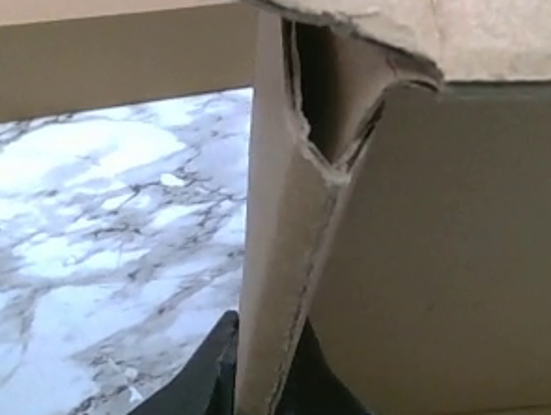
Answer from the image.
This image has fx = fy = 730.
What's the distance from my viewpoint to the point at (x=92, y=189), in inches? ~12.9 inches.
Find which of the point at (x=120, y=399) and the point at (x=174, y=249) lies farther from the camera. The point at (x=174, y=249).
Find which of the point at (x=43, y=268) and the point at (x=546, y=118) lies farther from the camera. The point at (x=43, y=268).
